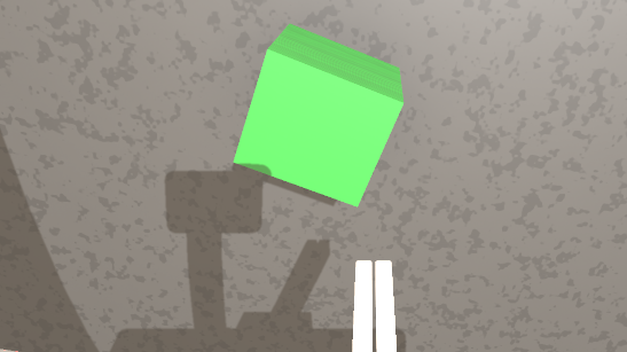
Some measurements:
(1) What tool-frame translation puts the tip on the block?
A: left 0.020 metres, down 0.031 metres, forward 0.054 metres
B: left 0.020 metres, up 0.031 metres, forward 0.054 metres
Solution: B
(2) What's the lateral misalignment of point (229, 148) relative to the jaws?
A: left 0.070 metres
B: right 0.070 metres
Solution: A
(3) left or right for point (162, 167)
A: right
B: left
Solution: B
(4) Tell me the along-axis distance from the gripper's tips to point (162, 167).
A: 0.106 metres
B: 0.028 metres
C: 0.055 metres
D: 0.015 metres
Solution: A
(5) if the hand moves 0.22 metres straight ahead, does it still fall short of point (229, 148)
A: No
B: Yes
Solution: A
